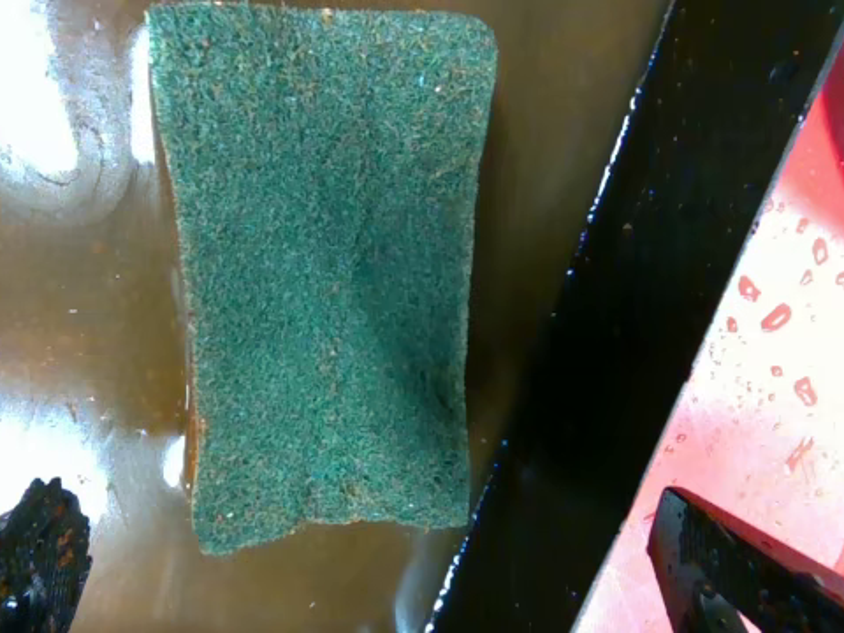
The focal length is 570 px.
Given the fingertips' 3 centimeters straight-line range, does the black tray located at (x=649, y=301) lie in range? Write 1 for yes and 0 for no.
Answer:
0
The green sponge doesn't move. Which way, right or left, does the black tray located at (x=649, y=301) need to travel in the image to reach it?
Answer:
Left
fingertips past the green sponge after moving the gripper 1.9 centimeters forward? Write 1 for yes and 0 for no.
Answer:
0
